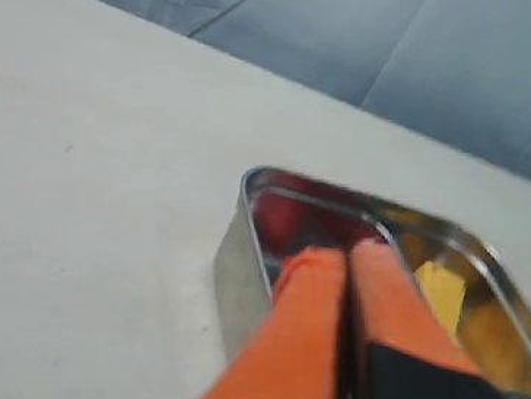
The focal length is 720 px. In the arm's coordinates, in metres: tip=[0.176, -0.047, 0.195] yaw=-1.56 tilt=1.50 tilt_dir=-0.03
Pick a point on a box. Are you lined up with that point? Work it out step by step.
Box: at (232, 241)
Where the gripper would land, going straight down: below the picture
Error right in the picture ≈ 0.043 m
Error up in the picture ≈ 0.256 m
Picture right, in the arm's axes = (cos(yaw), sin(yaw)) = (cos(-1.56), sin(-1.56)) = (0.011, -1.000)
Picture up, in the arm's axes = (-sin(yaw), cos(yaw)) = (1.000, 0.011)
Move = error right × picture right + error up × picture up = 0.043 × (0.011, -1.000) + 0.256 × (1.000, 0.011) = (0.256, -0.040) m
New position = tip + move = (0.176, -0.047) + (0.256, -0.040) = (0.432, -0.087) m
Distance to move = √(0.256² + (-0.040)²) = 0.259 m
Lined up (within 0.02 m)? 0.259 ≥ 0.02, so no
